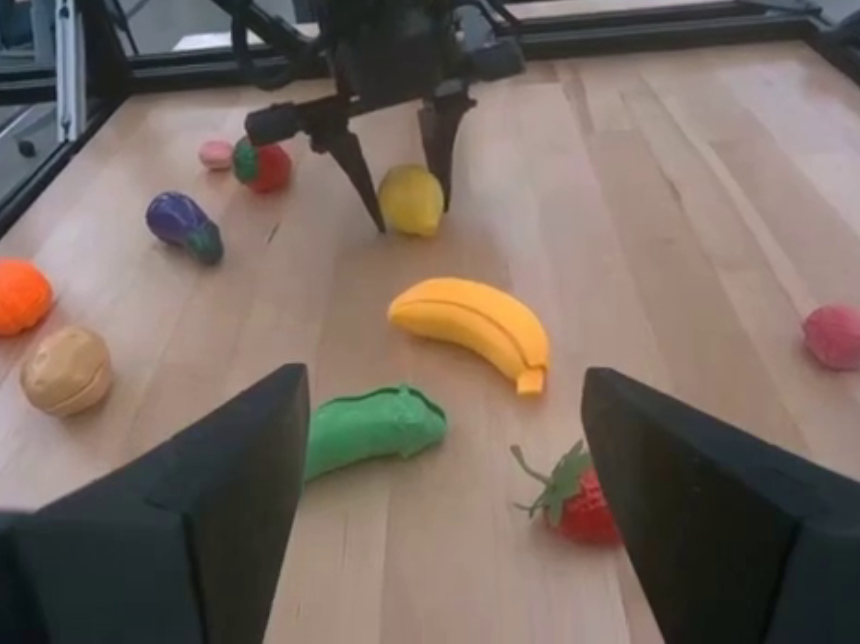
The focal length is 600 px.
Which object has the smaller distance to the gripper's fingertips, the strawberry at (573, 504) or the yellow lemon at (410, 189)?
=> strawberry
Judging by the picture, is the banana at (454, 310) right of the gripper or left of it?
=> right
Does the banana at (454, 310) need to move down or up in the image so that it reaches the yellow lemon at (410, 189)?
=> up
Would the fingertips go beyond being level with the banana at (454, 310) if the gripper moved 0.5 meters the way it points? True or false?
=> true
